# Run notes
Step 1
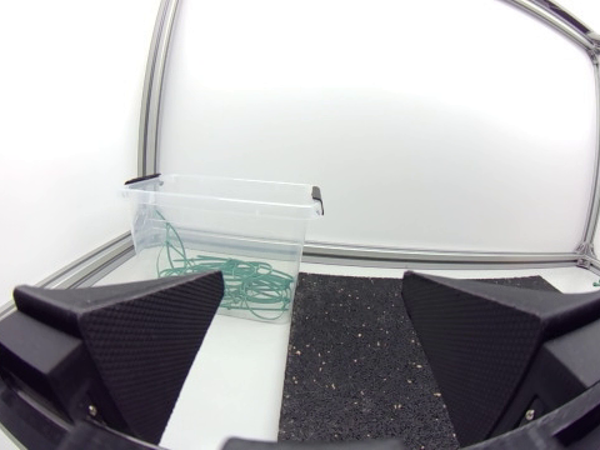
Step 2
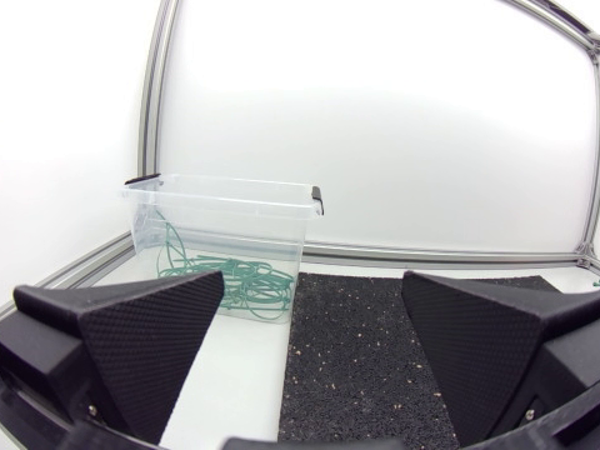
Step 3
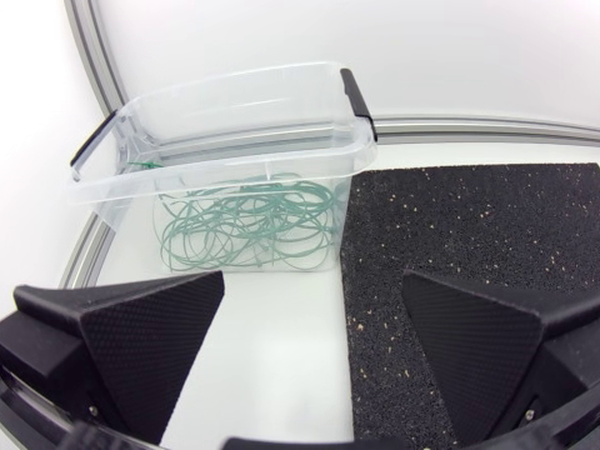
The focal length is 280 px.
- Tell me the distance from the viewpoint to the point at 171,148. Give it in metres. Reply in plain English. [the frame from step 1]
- The point at 171,148 is at a depth of 0.605 m.
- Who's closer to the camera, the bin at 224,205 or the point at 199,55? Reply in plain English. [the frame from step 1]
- Of the bin at 224,205 and the point at 199,55, the lower depth value goes to the bin at 224,205.
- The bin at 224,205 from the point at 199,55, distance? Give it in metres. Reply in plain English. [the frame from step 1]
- The distance of the bin at 224,205 from the point at 199,55 is about 0.451 m.
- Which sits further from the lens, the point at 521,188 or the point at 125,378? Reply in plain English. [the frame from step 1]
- Between the point at 521,188 and the point at 125,378, the one that lies farther from the camera is the point at 521,188.
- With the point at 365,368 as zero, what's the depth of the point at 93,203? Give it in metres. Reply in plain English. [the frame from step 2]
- The range offset of the point at 93,203 beyond the point at 365,368 is 0.142 m.
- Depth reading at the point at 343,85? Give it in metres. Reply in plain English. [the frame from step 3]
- The range from the camera to the point at 343,85 is 0.230 m.
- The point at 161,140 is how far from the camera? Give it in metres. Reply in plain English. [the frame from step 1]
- Along the camera's viewing axis, the point at 161,140 is 0.601 m out.
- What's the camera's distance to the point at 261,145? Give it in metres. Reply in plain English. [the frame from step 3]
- The camera sees the point at 261,145 at a depth of 0.471 m.
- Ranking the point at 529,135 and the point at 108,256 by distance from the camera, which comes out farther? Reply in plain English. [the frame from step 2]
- Out of the point at 529,135 and the point at 108,256, the one further from the camera is the point at 529,135.
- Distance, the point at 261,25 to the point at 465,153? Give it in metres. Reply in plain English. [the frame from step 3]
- The estimated distance from the point at 465,153 to the point at 261,25 is 0.397 m.
